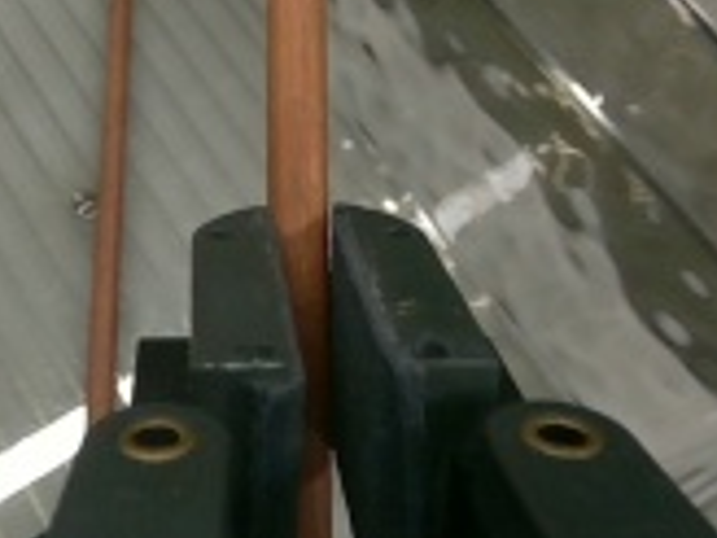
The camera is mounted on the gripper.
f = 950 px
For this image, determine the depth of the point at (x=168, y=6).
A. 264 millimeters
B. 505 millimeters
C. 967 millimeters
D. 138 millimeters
A. 264 millimeters

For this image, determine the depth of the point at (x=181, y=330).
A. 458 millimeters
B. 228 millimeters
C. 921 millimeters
B. 228 millimeters

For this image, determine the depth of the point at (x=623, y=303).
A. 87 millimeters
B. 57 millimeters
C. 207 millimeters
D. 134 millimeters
C. 207 millimeters

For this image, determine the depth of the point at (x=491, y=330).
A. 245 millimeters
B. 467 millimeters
A. 245 millimeters

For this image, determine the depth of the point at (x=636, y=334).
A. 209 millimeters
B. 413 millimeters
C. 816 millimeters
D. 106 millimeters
A. 209 millimeters

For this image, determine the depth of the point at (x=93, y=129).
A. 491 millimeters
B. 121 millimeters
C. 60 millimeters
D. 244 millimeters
D. 244 millimeters

